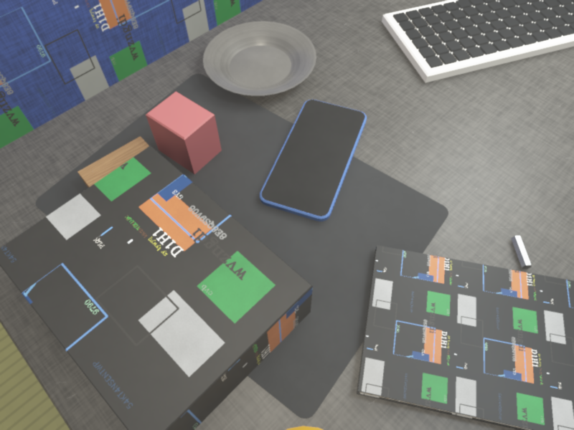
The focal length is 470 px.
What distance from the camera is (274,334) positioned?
37.3 cm

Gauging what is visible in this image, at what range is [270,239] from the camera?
46.0 cm

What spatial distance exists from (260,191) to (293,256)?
84 mm

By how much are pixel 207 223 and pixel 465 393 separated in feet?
0.826

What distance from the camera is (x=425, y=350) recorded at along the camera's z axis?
38.9 centimetres

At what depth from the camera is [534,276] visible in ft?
1.390

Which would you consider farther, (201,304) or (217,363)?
(201,304)

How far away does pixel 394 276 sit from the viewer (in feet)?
1.396

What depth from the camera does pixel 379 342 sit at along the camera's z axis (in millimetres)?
393

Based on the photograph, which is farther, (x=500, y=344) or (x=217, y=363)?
(x=500, y=344)

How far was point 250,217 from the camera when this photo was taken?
0.474 m

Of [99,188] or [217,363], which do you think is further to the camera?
[99,188]

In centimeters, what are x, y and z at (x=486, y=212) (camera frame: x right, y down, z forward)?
(20.4, -0.3, 47.5)

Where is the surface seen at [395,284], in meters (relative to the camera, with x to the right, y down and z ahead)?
(0.098, 0.063, 0.421)

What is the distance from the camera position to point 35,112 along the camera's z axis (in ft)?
2.829

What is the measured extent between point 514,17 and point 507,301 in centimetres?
41.7

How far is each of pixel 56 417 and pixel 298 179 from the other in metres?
0.850

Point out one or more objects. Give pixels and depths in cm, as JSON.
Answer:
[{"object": "plate", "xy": [259, 58], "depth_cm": 60.1}, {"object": "phone", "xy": [313, 160], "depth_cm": 50.3}, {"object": "keyboard", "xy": [479, 33], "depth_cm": 60.5}]
